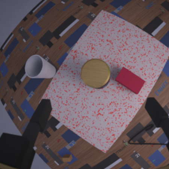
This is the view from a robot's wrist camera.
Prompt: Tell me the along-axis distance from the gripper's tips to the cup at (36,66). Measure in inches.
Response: Approximately 11.0 in.

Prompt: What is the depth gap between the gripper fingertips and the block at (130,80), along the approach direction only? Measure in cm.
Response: 22.0 cm more.

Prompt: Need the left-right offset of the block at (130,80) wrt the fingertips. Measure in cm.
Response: 11.5 cm to the right, approximately.

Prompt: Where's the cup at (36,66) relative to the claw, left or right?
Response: Left, that's it.

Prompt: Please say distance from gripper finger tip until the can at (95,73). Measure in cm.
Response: That's about 17.9 cm.

